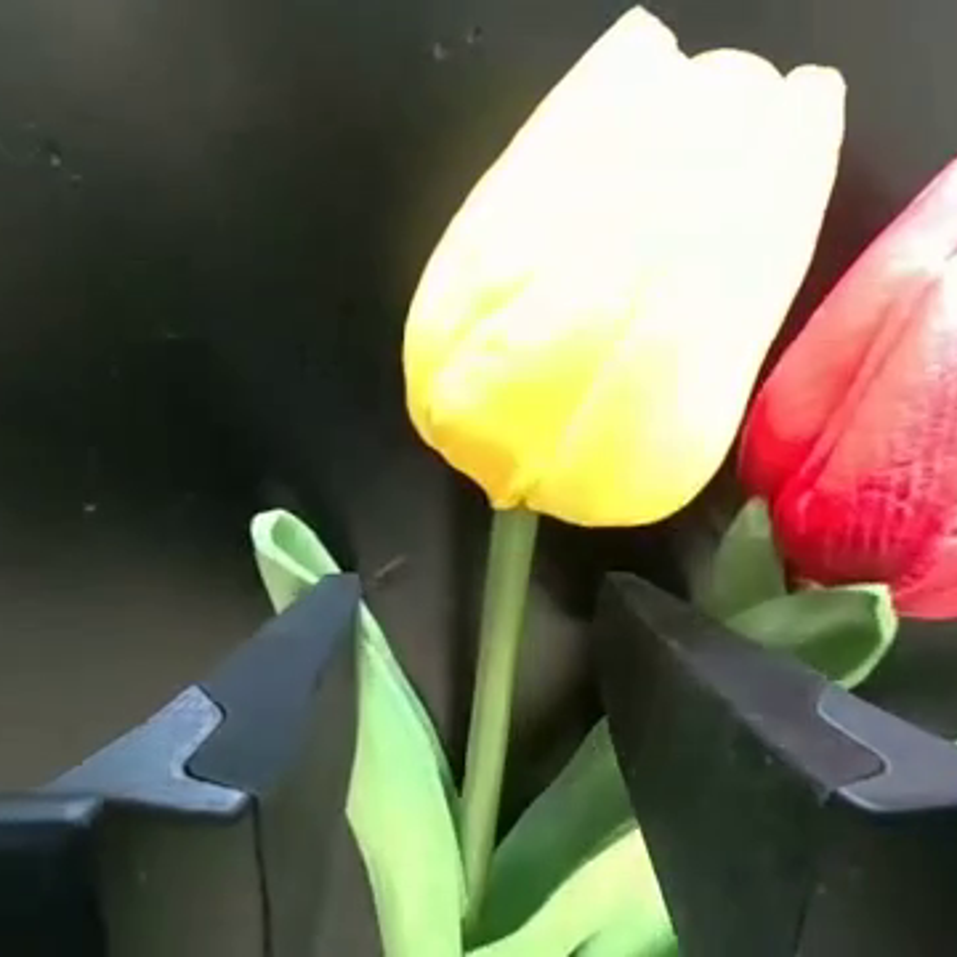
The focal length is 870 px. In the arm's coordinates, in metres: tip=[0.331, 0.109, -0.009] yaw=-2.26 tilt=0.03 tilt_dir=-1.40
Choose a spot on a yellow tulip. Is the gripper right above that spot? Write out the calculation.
Yellow tulip: pixel (620, 293)
Spot straight below the gripper: (500, 617)
Error right in the image: about 0.006 m
Error up in the image: about 0.044 m
Image right, in the arm's axes = (cos(yaw), sin(yaw)) = (cos(-2.26), sin(-2.26)) = (-0.636, -0.772)
Image up, in the arm's axes = (-sin(yaw), cos(yaw)) = (0.772, -0.636)
Move = error right * image right + error up * image up = 0.006 * (-0.636, -0.772) + 0.044 * (0.772, -0.636) = (0.030, -0.033) m
Goal = tip + move = (0.331, 0.109) + (0.030, -0.033) = (0.361, 0.076) m
Distance to move = sqrt(0.030^2 + (-0.033)^2) = 0.045 m
Lined up (within 0.02 m)? 0.045 >= 0.02, so no
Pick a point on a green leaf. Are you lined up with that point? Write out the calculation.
Green leaf: pixel (381, 758)
Spot straight below the gripper: (500, 617)
Error right in the image: about -0.015 m
Error up in the image: about -0.013 m
Image right, in the arm's axes = (cos(yaw), sin(yaw)) = (cos(-2.26), sin(-2.26)) = (-0.636, -0.772)
Image up, in the arm's axes = (-sin(yaw), cos(yaw)) = (0.772, -0.636)
Move = error right * image right + error up * image up = -0.015 * (-0.636, -0.772) + (-0.013) * (0.772, -0.636) = (0.000, 0.020) m
Goal = tip + move = (0.331, 0.109) + (0.000, 0.020) = (0.331, 0.129) m
Distance to move = sqrt(0.000^2 + 0.020^2) = 0.02000 m
Lined up (within 0.02 m)? 0.02000 >= 0.02, so no
